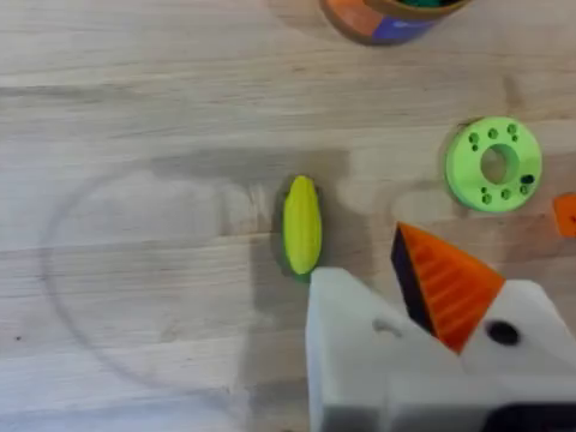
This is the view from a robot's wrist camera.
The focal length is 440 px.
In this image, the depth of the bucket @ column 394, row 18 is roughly 329 millimeters.
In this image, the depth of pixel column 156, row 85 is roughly 383 millimeters.
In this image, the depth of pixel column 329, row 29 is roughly 400 millimeters.
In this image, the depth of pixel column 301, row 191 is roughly 377 millimeters.
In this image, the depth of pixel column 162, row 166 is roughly 385 millimeters.
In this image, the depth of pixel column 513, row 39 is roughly 422 millimeters.
